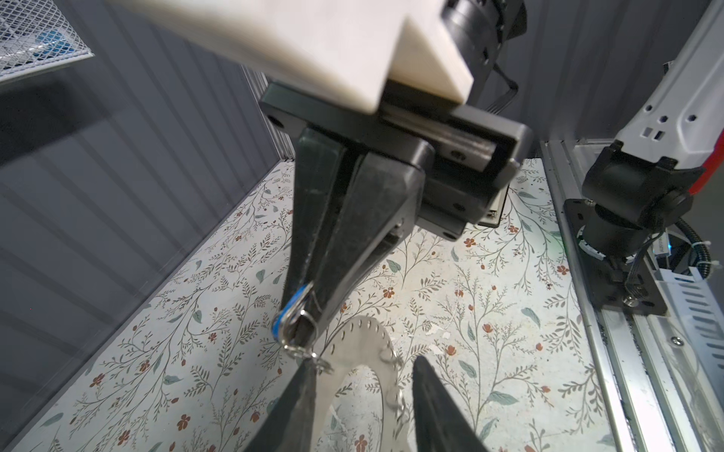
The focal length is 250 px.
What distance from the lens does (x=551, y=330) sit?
0.316 m

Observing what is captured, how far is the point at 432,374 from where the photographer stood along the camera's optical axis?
82mm

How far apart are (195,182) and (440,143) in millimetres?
666

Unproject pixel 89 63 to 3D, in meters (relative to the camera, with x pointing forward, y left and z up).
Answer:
(0.419, 0.451, 0.252)

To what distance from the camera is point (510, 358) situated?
0.997 feet

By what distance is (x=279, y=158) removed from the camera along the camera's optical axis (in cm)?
86.1

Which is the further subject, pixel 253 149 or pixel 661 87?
pixel 253 149

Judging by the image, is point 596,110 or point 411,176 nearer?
point 411,176

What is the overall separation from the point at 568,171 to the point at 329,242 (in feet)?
1.967

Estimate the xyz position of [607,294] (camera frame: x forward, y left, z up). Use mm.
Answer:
(322, -312, -81)

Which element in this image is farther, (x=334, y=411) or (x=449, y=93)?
(x=334, y=411)

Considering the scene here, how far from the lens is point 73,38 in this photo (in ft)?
1.055

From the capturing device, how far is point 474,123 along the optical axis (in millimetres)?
85

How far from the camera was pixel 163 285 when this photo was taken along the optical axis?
52.5cm

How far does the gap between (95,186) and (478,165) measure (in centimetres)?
61.4

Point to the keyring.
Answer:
[302, 329]

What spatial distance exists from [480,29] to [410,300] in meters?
0.332

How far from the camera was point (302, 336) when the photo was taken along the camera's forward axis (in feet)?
0.324
